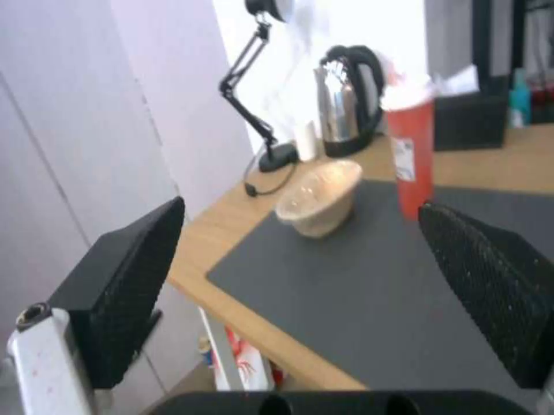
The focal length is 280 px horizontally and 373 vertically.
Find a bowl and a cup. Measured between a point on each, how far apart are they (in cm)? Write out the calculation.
Bowl: pixel (318, 218), depth ≈ 54.4 cm
Cup: pixel (408, 98), depth ≈ 44.9 cm
Offset across the image ≈ 19.7 cm
Depth offset = 54.4 - 44.9 = 9.5 cm
Distance = √(offset across the image² + depth offset²) = √(19.7² + 9.5²) = 21.9 cm
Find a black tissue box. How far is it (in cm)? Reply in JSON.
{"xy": [470, 120], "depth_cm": 63.9}
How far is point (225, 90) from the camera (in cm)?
101.2
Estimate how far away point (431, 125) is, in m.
0.47
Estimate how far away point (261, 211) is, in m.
0.78
